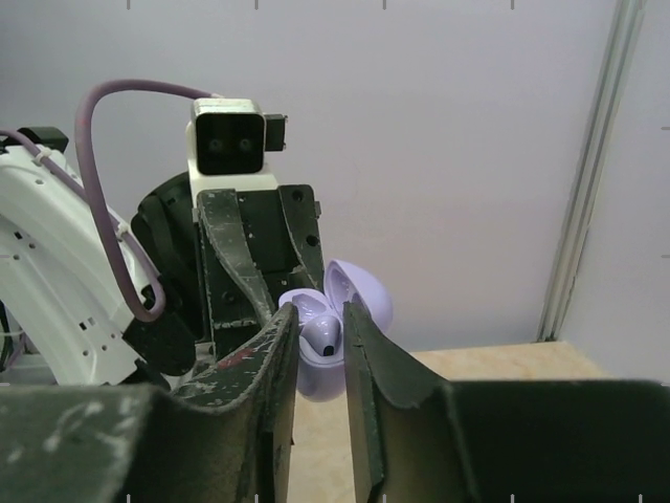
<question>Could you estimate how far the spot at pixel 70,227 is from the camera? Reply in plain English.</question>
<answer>Its depth is about 13.5 in.</answer>
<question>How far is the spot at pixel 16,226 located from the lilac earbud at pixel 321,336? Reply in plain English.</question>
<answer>About 14.0 in apart.</answer>
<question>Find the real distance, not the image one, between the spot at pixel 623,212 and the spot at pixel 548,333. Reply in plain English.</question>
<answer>~11.7 in</answer>
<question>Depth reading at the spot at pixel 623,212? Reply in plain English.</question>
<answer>I'd say 28.6 in.</answer>
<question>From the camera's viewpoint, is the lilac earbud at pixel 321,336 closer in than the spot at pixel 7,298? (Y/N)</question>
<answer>Y</answer>
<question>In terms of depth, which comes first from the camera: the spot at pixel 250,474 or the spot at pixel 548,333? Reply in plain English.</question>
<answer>The spot at pixel 250,474 is nearer.</answer>
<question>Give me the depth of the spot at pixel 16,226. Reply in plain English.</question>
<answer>It's roughly 14.2 in from the lens.</answer>
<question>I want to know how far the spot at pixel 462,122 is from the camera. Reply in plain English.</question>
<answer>Roughly 28.1 in.</answer>
